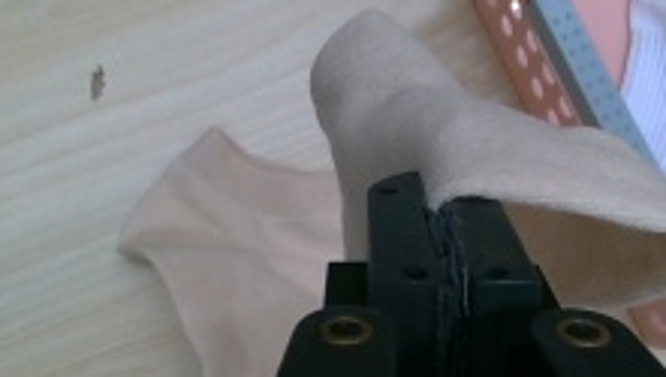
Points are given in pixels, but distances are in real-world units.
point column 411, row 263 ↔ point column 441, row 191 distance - 2.5 cm
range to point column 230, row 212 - 27.9 cm
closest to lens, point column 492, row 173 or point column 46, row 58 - Point column 492, row 173
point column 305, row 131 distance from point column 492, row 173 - 18.9 cm
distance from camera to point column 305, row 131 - 29.0 cm
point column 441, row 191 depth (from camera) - 10.6 cm
